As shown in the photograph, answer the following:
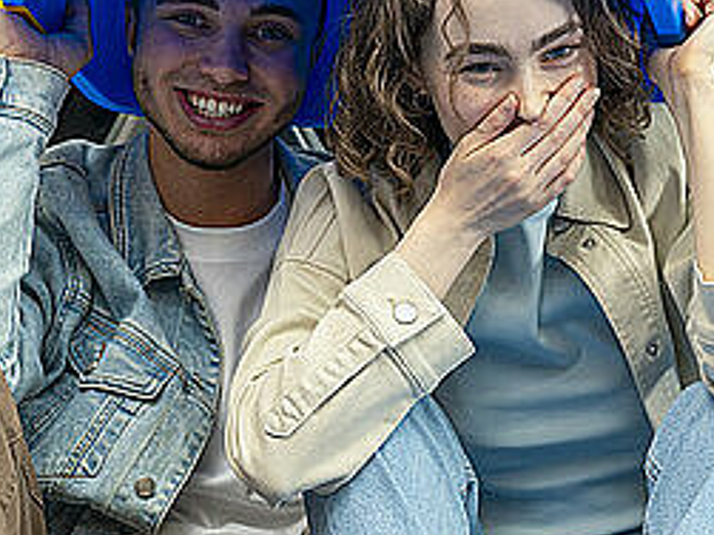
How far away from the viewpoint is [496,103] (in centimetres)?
154

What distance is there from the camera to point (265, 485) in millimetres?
1452

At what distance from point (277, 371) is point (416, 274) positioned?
120 millimetres

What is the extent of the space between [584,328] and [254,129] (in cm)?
30

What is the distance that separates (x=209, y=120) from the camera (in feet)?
5.51

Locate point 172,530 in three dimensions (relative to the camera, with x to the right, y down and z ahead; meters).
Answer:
(-0.15, 0.21, 1.70)

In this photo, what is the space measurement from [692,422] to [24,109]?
1.93ft

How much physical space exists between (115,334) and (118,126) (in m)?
0.49

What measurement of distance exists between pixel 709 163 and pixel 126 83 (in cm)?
63

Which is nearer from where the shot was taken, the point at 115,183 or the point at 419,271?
the point at 419,271

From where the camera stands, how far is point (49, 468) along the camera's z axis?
168 centimetres

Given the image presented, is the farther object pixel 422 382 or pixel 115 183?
pixel 115 183

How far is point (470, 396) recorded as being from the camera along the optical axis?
164 centimetres

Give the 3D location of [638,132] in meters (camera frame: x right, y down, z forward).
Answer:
(0.22, -0.10, 1.64)

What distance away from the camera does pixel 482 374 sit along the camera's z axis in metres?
1.64

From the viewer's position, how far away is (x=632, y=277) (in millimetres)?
1615

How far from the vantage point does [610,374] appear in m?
1.64

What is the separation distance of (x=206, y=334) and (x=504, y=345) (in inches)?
10.0

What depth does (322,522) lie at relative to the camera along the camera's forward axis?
4.81 ft

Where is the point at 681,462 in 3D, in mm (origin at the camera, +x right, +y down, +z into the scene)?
(225, 135, 1474)

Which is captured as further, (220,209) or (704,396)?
(220,209)
